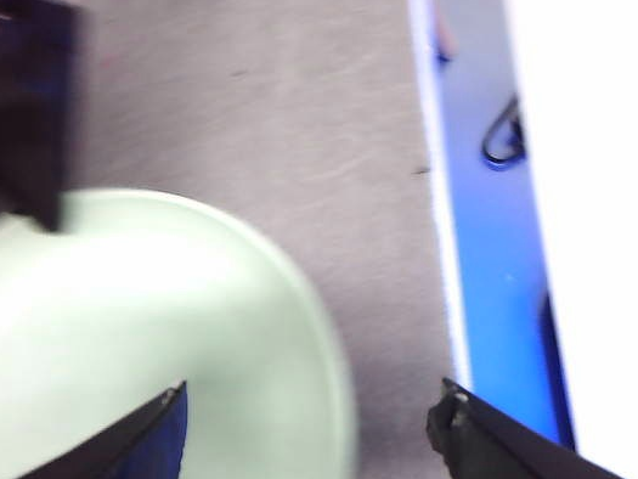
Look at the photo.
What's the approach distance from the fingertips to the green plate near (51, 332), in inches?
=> 4.0 inches
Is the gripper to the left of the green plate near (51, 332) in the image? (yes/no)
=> no
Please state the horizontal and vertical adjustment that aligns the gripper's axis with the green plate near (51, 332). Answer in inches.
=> 4.4 inches left and 1.2 inches down
